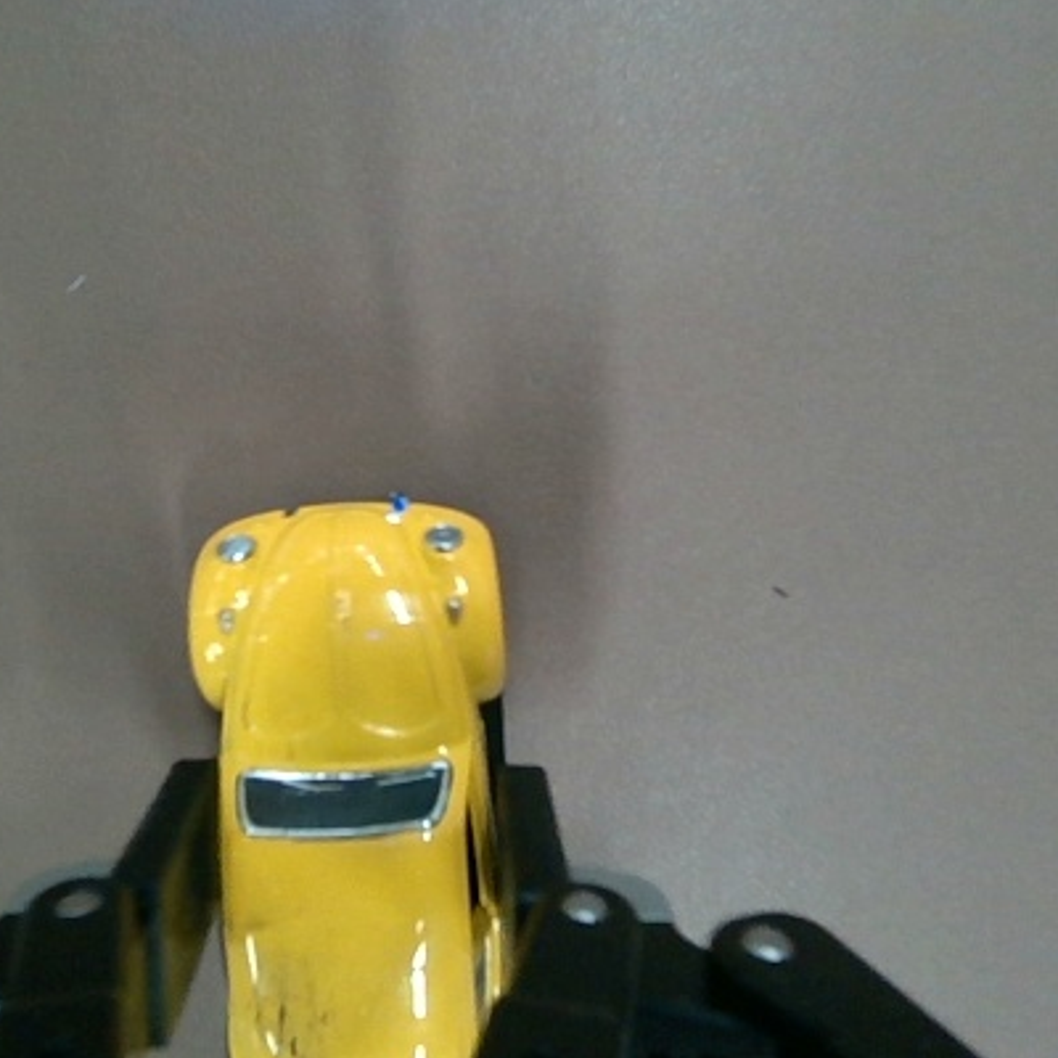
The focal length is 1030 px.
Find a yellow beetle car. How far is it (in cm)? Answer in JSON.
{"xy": [347, 622], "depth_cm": 13.9}
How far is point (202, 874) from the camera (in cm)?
14.6
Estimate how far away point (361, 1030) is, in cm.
13.2
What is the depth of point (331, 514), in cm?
14.8
